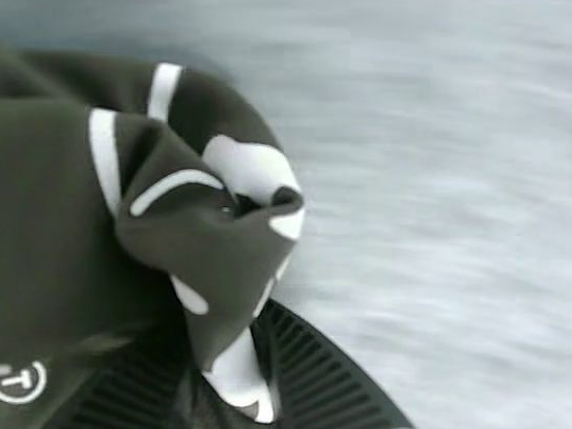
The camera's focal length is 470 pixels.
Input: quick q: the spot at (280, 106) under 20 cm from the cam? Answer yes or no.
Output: yes
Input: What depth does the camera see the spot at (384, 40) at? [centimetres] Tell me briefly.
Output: Somewhere near 11.3 cm.
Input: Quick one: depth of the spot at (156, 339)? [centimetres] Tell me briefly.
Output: Roughly 10.4 cm from the viewpoint.
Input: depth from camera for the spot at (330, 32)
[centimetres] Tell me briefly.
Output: Looks like 11.2 cm.
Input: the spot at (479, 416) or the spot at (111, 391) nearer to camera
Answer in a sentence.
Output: The spot at (111, 391) is in front.
